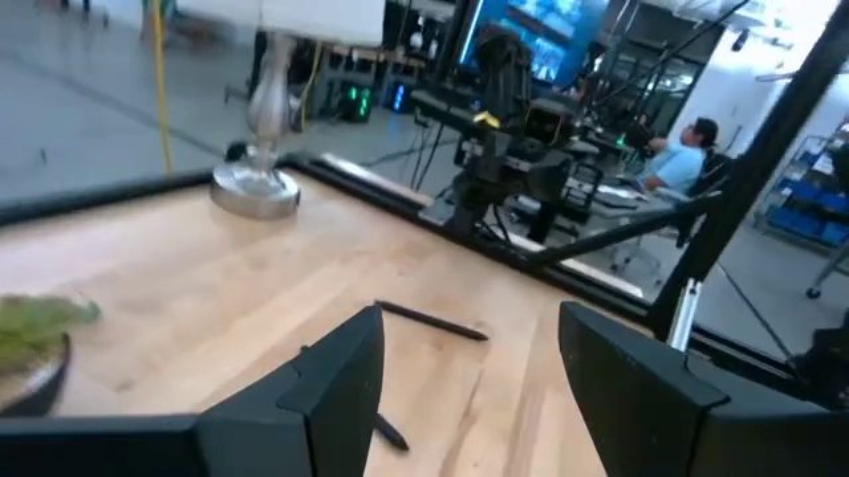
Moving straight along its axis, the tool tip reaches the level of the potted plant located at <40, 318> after 0.128 m.
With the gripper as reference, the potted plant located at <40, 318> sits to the left.
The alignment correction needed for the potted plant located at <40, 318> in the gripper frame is 0.245 m to the left and 0.075 m down.
